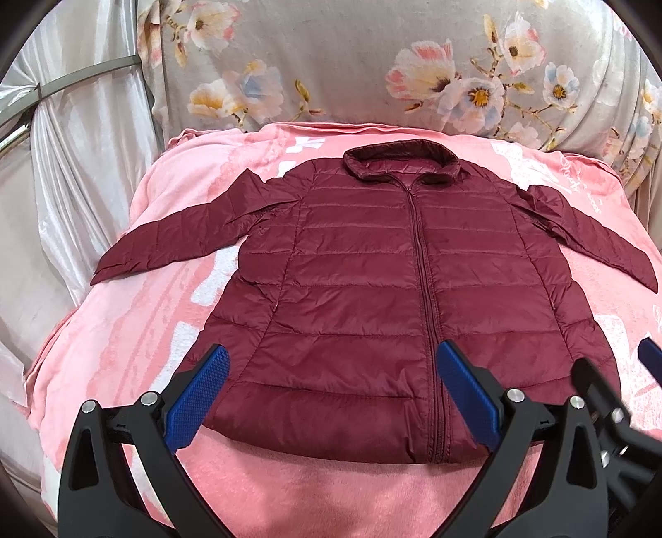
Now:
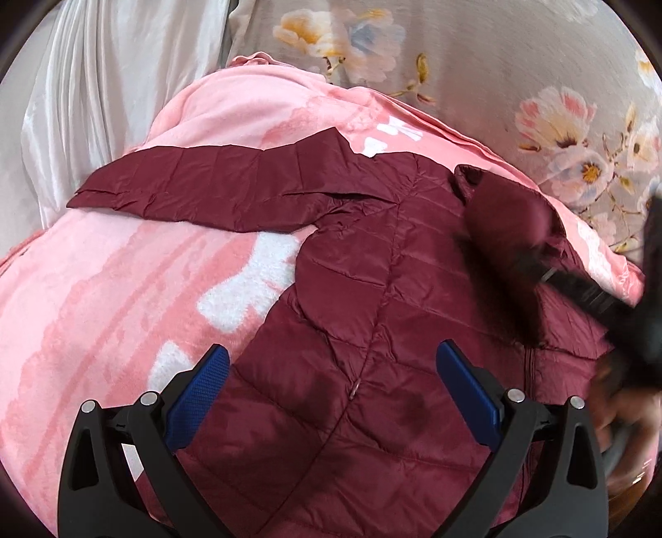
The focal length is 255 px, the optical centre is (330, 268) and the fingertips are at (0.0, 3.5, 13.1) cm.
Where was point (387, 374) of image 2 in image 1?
[294, 293]
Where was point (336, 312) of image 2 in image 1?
[261, 272]
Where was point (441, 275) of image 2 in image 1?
[333, 230]
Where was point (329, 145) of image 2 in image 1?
[246, 183]
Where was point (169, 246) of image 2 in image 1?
[168, 278]
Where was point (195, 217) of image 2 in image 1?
[179, 257]
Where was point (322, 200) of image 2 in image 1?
[248, 218]
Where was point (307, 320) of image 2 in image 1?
[246, 281]
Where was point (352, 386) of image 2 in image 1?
[274, 304]
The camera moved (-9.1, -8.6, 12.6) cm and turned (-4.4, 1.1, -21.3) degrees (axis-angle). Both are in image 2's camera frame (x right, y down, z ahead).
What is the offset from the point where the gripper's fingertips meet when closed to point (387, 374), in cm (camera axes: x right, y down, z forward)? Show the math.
Same point in image 1: (294, 293)
Lens distortion: too large to triangulate
Estimated depth ≈ 16.5 cm
Right of the camera ≈ 3.9 cm
Down from the camera ≈ 7.4 cm
From the fingertips = (right, down, depth) − fingertips = (3.9, 7.4, 16.5) − (0.0, 3.5, 13.1) = (3.9, 3.9, 3.4) cm
Between the fingers? no
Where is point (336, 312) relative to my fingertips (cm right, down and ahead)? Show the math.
Same point in image 1: (261, 272)
Lens distortion: small
With the camera's turn undone = (261, 272) rotated by (4.4, -1.1, 21.3) degrees = (262, 226)
Disparity in y = 226 − 312 = -86 px
Pixels from centre = 226 − 268 = -42 px
Depth = (focal length × move down − pixels from centre × move ahead) ÷ disparity = (255 × (-8.6) − (-42) × 12.6) ÷ (-86) = (-2193 − (-529.2)) ÷ (-86) = -1663.8 ÷ (-86) = 19.3 cm
Right of the camera = (x − centre x) × depth ÷ focal length = (336 − 330) × 19.3 ÷ 255 = 0.5 cm
Down from the camera = (y − centre y) × depth ÷ focal length = (312 − 268) × 19.3 ÷ 255 = 3.3 cm
From the fingertips = (right, down, depth) − fingertips = (0.5, 3.3, 19.3) − (0.0, 3.5, 13.1) = (0.5, -0.2, 6.2) cm
Between the fingers? no
